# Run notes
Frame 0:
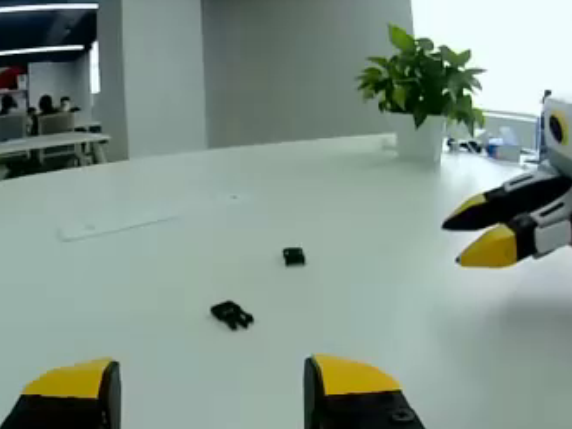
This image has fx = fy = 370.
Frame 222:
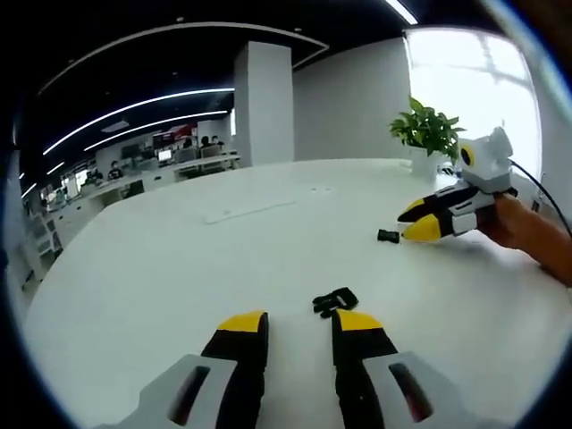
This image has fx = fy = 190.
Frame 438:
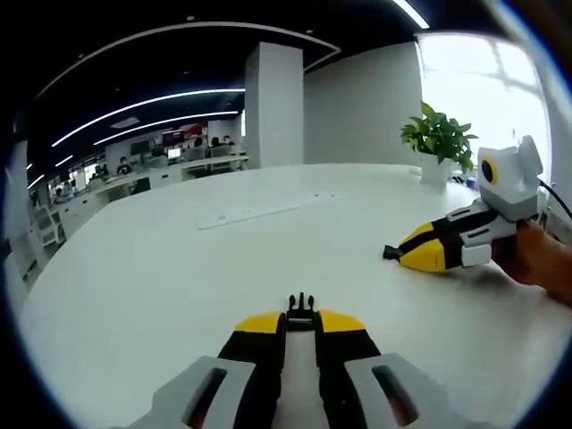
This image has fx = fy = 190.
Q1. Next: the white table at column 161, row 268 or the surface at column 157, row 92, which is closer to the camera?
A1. Going with the white table at column 161, row 268.

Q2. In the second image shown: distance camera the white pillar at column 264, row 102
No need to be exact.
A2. The white pillar at column 264, row 102 sits about 231 centimeters away.

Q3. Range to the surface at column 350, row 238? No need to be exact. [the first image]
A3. Maybe 41 centimeters.

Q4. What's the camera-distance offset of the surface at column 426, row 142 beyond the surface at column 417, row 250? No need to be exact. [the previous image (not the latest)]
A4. That's about 38 centimeters.

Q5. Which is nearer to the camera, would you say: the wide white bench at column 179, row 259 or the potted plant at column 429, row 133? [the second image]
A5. Closer: the wide white bench

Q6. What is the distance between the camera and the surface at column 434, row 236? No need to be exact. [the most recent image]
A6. It's about 16 centimeters away.

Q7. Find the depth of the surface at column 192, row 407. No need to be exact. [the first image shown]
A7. Approximately 16 centimeters.

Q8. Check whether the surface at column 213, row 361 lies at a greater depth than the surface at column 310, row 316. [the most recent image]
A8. no

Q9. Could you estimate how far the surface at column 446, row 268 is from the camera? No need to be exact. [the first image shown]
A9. Depth: 33 centimeters.

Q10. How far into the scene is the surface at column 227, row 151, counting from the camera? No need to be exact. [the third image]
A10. I'd say 271 centimeters.

